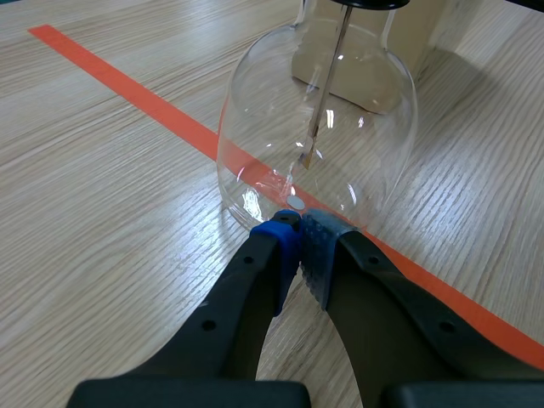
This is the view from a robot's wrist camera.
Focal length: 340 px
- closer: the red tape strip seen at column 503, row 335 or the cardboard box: red tape strip
